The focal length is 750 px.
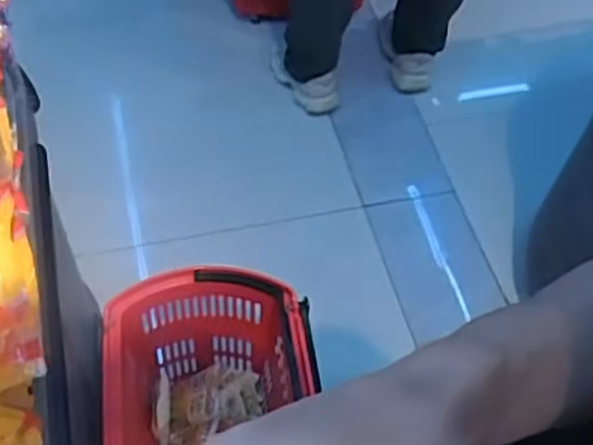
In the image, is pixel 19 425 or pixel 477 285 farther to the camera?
pixel 477 285

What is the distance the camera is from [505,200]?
1.91m

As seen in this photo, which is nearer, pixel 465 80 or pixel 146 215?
pixel 146 215

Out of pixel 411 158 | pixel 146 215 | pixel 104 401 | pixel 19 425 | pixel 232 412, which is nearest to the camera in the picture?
pixel 19 425

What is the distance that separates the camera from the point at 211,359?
1.41 m

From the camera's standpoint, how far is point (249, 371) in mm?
1363

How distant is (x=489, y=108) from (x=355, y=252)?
0.52m

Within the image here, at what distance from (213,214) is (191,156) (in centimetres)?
18.4

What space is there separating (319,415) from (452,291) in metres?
1.57

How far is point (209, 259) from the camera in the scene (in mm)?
1738

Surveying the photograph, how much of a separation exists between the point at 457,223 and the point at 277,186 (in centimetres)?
42.1

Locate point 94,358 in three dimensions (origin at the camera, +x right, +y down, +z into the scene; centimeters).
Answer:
(-31.0, 20.8, 111.0)

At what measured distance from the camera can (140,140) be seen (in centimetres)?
186.7

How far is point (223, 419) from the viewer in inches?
48.77

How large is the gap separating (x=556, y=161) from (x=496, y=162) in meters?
0.15

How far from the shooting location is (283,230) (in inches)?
68.83

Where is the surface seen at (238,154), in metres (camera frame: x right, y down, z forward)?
(-0.143, -0.159, 1.809)

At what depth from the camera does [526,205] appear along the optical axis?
1919mm

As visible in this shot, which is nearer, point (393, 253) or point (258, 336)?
point (258, 336)

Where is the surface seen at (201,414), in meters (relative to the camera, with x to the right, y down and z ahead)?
(-0.158, 0.320, 1.221)

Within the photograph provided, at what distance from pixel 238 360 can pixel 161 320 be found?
0.16 m

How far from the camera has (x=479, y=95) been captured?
1985 millimetres

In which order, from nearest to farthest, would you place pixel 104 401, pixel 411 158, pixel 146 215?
pixel 104 401 < pixel 146 215 < pixel 411 158
